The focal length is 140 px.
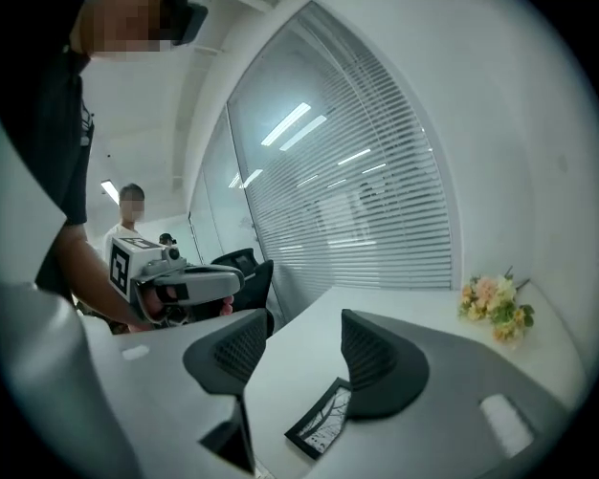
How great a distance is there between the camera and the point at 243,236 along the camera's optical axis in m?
1.30

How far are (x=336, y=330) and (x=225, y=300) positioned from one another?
0.37 metres

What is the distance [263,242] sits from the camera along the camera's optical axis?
43.68 inches

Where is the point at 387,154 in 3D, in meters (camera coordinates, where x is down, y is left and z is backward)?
(-0.312, -0.320, -0.434)

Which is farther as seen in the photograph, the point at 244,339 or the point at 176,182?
the point at 176,182

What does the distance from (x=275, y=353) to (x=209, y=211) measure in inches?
87.93

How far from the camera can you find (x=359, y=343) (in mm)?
79

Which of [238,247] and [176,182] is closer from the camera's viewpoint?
[238,247]

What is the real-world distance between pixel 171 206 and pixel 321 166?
5119 millimetres

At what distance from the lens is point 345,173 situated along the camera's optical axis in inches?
21.86

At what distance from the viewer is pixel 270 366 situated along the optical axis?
0.31m

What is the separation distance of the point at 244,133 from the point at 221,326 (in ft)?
4.39

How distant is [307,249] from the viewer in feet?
2.65

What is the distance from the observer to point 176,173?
3.15 metres

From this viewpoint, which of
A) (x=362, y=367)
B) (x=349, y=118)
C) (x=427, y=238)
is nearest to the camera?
(x=362, y=367)

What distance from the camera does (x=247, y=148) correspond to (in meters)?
0.98

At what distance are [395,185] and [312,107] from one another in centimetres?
54.8

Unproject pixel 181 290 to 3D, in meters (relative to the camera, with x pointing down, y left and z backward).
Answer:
(0.054, 0.126, -0.125)

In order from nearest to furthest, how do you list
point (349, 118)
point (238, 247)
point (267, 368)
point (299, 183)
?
point (267, 368) → point (349, 118) → point (299, 183) → point (238, 247)

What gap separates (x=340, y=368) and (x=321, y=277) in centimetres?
53.1

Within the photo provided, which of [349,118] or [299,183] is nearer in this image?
[349,118]

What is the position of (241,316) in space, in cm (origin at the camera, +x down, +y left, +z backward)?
(5.3, 4.0, -8.8)

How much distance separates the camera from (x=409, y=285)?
46.5 cm
